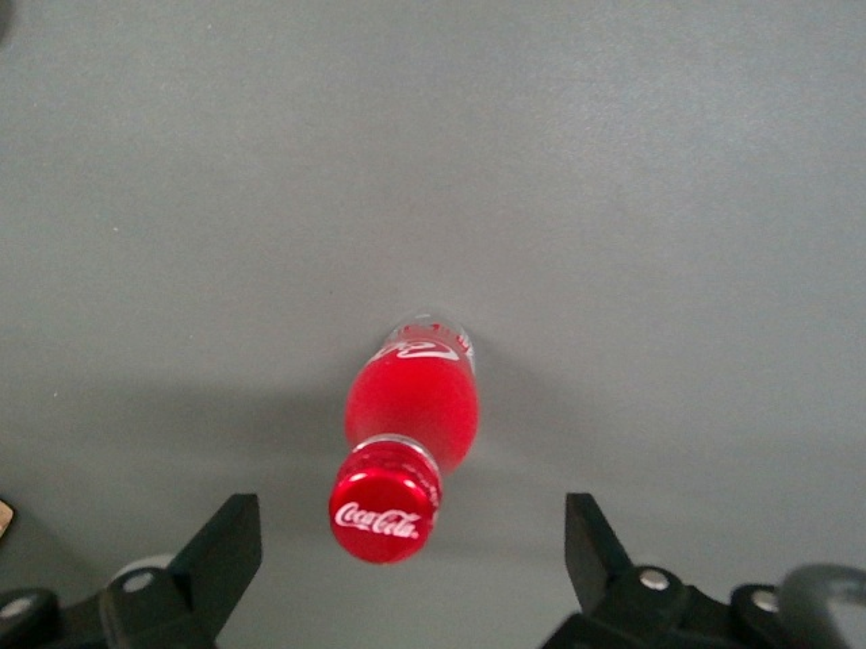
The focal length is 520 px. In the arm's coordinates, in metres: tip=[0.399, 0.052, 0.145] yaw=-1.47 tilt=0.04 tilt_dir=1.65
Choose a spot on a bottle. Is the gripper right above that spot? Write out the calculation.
Bottle: at (413, 395)
Where the gripper would land: (406, 504)
Gap right in the picture ≈ 0.002 m
Gap up in the picture ≈ 0.027 m
Picture right, in the arm's axes = (cos(yaw), sin(yaw)) = (cos(-1.47), sin(-1.47)) = (0.101, -0.995)
Picture up, in the arm's axes = (-sin(yaw), cos(yaw)) = (0.995, 0.101)
Move = gap right × picture right + gap up × picture up = 0.002 × (0.101, -0.995) + 0.027 × (0.995, 0.101) = (0.027, 0.001) m
Goal = tip + move = (0.399, 0.052) + (0.027, 0.001) = (0.426, 0.053) m
Distance to move = √(0.027² + 0.001²) = 0.027 m
Lined up (within 0.02 m)? 0.027 ≥ 0.02, so no
